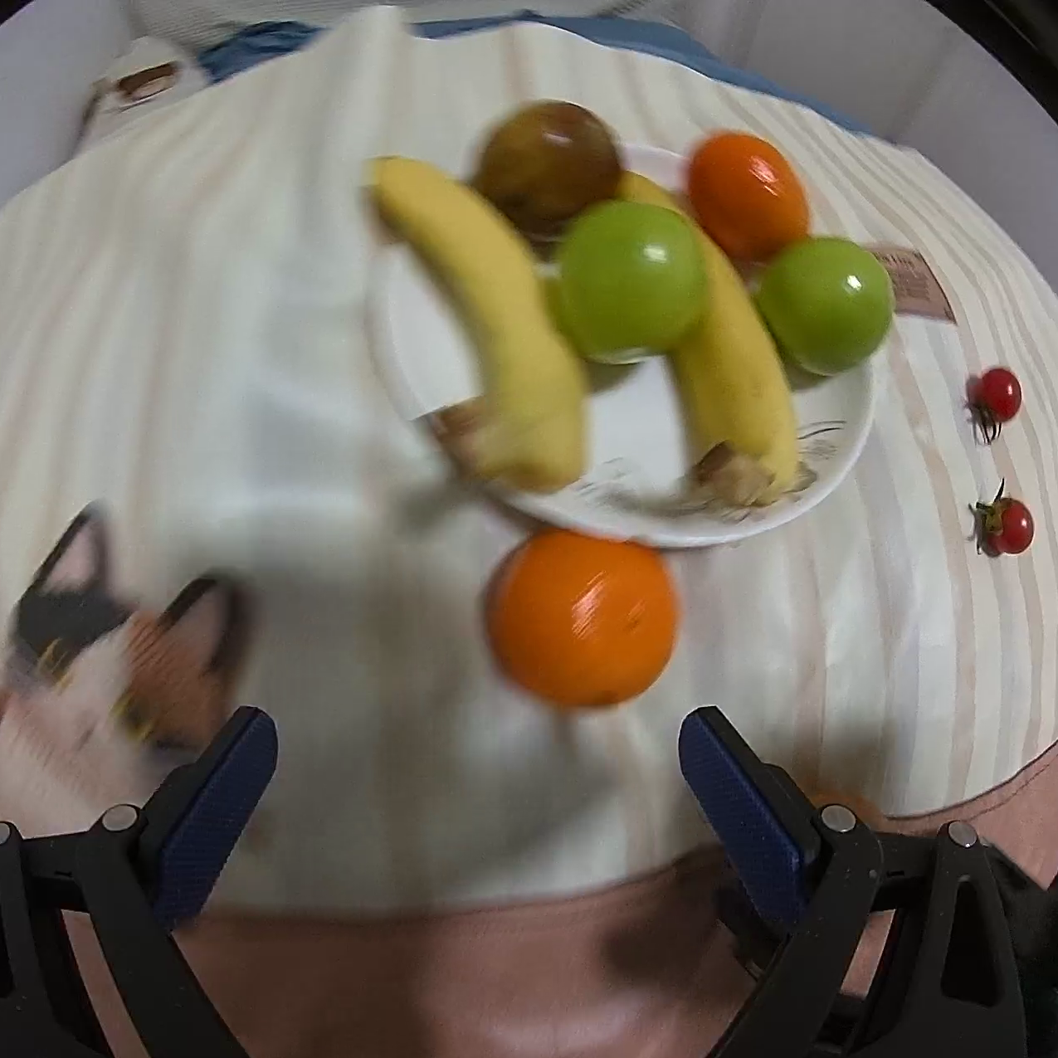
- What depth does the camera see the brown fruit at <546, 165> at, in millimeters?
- 141 mm.
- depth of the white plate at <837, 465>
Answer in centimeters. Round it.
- 15 cm.
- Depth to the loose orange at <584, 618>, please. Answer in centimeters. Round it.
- 14 cm.
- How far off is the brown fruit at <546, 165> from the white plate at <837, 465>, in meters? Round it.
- 0.15 m.
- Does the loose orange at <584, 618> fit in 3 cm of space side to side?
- No.
